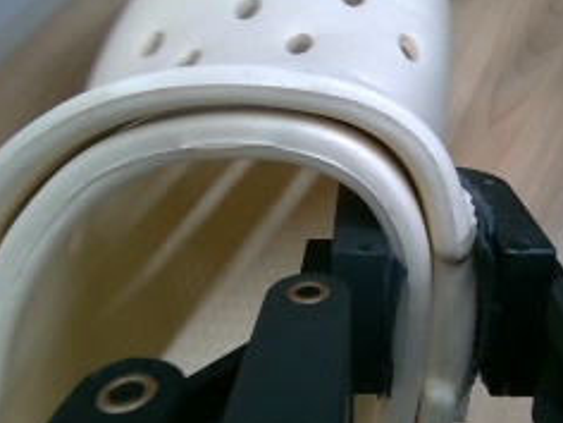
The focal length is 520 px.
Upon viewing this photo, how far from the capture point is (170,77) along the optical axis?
0.268 feet

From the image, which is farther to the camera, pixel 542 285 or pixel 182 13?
pixel 182 13

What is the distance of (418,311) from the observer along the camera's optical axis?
3.29 inches

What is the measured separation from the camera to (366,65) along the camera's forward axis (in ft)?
0.317

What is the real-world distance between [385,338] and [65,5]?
0.185 m

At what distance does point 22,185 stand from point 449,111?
166 millimetres

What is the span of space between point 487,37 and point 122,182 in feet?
0.635

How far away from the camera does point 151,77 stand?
8.2 centimetres

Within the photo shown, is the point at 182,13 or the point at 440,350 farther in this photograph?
the point at 182,13

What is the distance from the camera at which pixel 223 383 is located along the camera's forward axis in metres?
0.072

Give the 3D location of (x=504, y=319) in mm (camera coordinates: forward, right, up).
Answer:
(76, 35, -17)

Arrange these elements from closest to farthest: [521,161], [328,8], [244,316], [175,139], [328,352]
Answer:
[328,352] → [175,139] → [328,8] → [244,316] → [521,161]

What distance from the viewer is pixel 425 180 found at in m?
0.081

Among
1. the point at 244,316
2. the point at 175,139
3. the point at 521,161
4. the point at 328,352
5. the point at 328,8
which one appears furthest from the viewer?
the point at 521,161

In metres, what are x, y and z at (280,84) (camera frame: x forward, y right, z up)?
(0.080, 0.000, 0.019)

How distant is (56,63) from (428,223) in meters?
0.163

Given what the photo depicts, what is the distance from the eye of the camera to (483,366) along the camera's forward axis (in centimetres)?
8.1

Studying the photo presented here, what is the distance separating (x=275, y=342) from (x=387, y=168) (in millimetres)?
33

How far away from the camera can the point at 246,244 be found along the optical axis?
181 millimetres

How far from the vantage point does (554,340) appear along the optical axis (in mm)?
67

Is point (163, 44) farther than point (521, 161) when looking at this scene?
No

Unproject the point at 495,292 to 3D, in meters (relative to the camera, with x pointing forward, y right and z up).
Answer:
(0.076, 0.033, -0.013)
